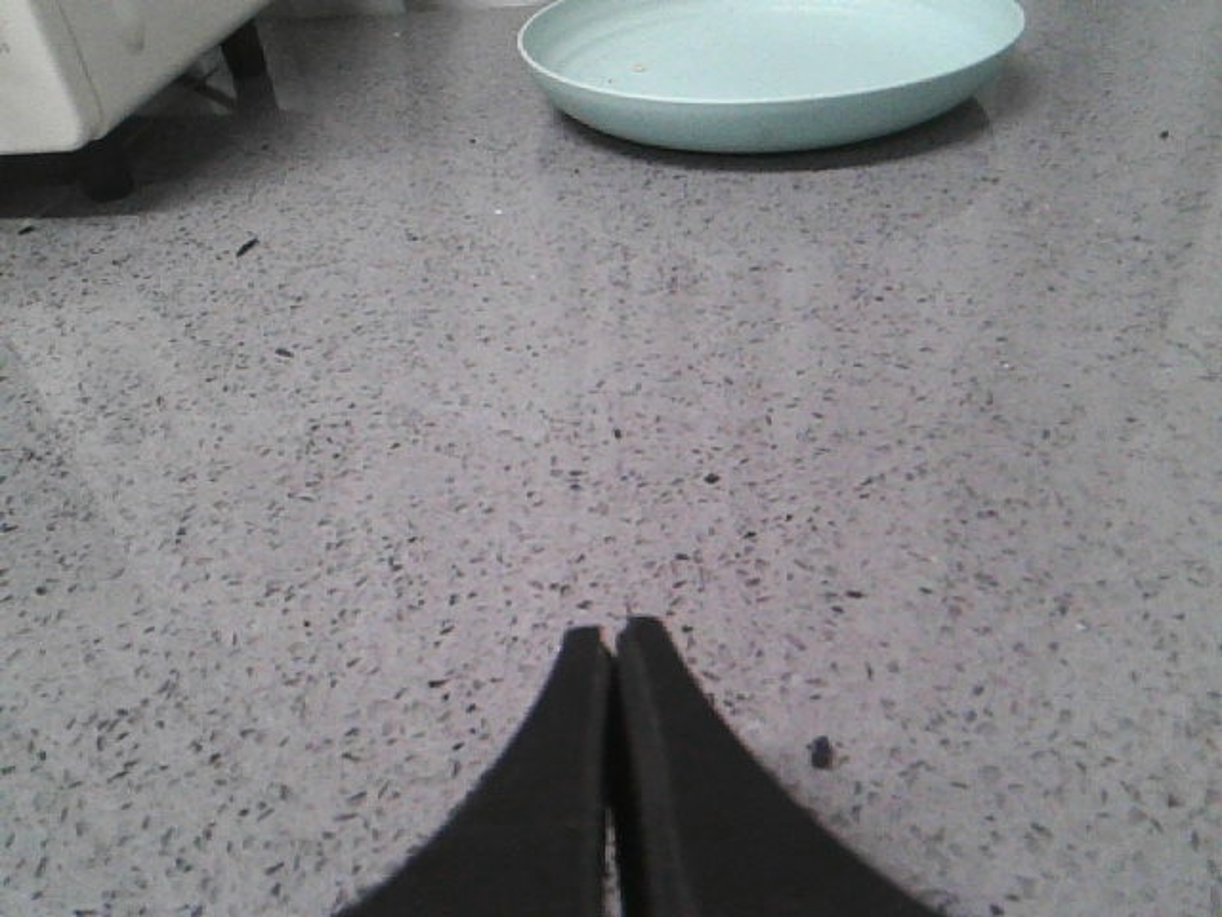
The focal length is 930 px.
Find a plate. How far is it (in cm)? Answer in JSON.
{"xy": [680, 75], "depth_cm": 41.3}
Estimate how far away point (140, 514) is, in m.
0.21
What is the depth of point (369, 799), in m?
0.15
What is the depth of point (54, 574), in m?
0.20
